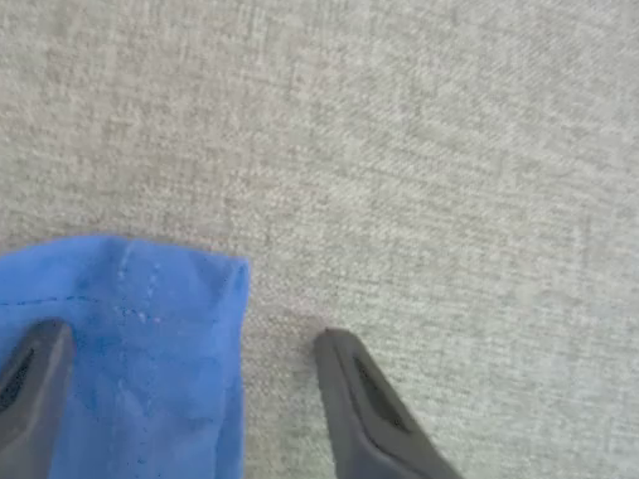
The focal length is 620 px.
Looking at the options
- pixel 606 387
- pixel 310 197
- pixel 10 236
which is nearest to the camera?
pixel 10 236

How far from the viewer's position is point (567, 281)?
0.424ft

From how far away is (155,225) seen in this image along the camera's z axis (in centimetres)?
9.8

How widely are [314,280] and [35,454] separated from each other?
0.054m

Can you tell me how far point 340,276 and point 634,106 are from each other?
0.231ft

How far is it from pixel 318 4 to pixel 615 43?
0.062m

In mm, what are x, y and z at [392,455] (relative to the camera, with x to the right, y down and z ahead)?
(9, 27, 81)

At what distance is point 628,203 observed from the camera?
13.6 cm

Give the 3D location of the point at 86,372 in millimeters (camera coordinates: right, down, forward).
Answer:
(-36, 21, 91)

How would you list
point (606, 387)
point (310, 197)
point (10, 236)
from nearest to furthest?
point (10, 236), point (310, 197), point (606, 387)

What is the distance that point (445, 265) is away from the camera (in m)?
0.119

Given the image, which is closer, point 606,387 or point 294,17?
point 294,17

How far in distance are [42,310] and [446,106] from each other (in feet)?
0.261

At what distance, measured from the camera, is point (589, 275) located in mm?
131

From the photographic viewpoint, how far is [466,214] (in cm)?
12.1

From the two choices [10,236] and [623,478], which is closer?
[10,236]

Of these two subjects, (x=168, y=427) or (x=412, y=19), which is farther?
(x=412, y=19)

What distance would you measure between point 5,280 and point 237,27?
57 mm

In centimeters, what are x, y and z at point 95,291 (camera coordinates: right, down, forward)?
(-3.4, 0.8, 9.2)

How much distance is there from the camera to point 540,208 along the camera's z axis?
0.128 metres

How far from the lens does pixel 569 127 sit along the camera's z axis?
13.2cm

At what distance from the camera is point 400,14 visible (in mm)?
119

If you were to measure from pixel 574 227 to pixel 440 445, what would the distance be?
0.048m
